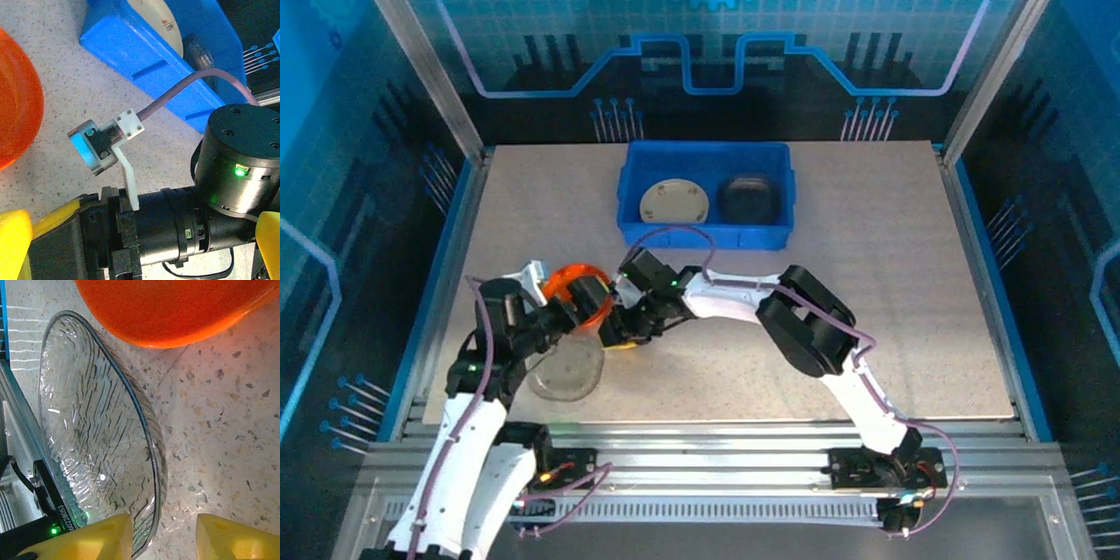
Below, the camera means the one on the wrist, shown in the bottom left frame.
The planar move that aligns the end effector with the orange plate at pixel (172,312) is 0.003 m right and 0.072 m up.
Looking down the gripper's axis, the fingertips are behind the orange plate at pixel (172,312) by 0.021 m.
